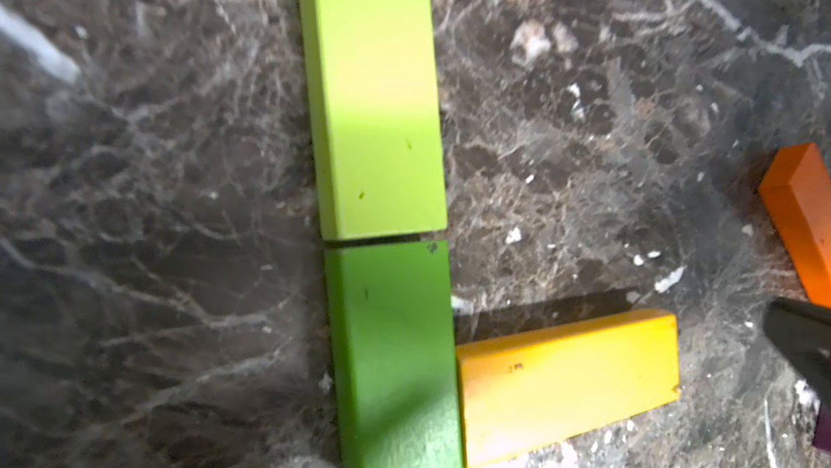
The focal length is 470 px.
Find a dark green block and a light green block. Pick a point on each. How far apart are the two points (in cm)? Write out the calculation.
Dark green block: pixel (389, 288), depth ≈ 11.7 cm
Light green block: pixel (365, 6), depth ≈ 11.2 cm
Difference across the image ≈ 6.3 cm
Depth difference = 11.7 − 11.2 = 0.5 cm
Total distance = √(difference across the image² + depth difference²) = √(6.3² + 0.5²) = 6.3 cm
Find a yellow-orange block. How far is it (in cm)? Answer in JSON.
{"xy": [557, 381], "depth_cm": 14.3}
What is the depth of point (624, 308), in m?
0.178
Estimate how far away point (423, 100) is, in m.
0.120
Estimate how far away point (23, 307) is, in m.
0.094
